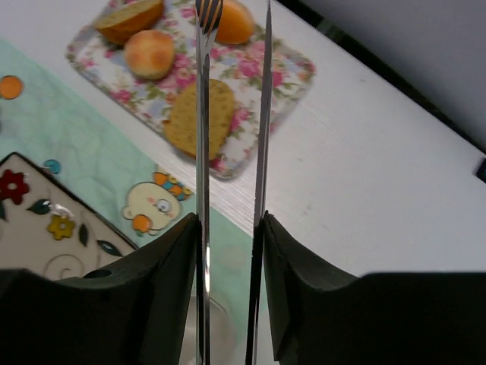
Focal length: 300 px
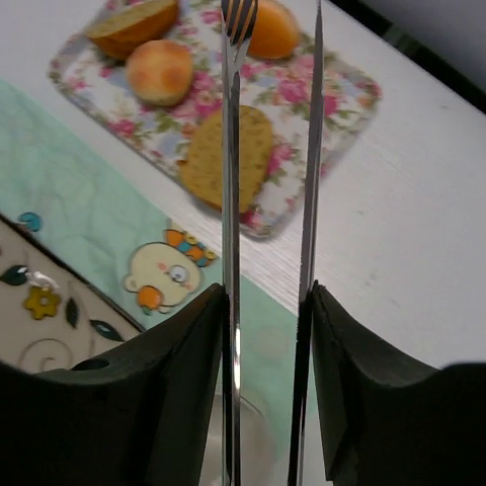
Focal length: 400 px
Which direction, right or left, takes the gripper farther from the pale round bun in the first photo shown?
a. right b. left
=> a
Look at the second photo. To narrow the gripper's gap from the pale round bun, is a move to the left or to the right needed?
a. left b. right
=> a
